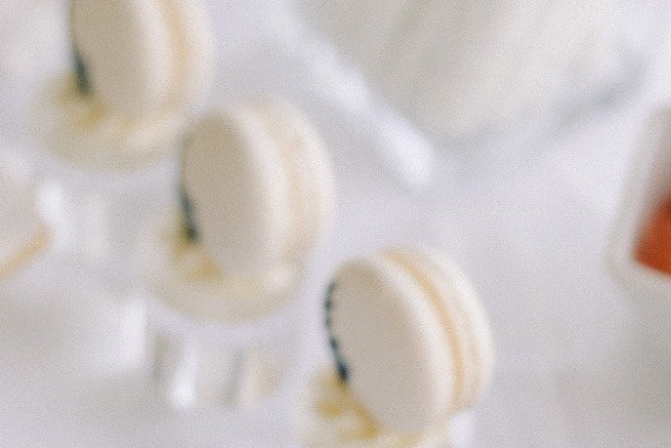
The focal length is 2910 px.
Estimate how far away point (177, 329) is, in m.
0.72
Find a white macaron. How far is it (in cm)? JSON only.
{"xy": [255, 188], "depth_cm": 68.0}
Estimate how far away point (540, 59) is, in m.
0.75
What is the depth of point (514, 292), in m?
0.75
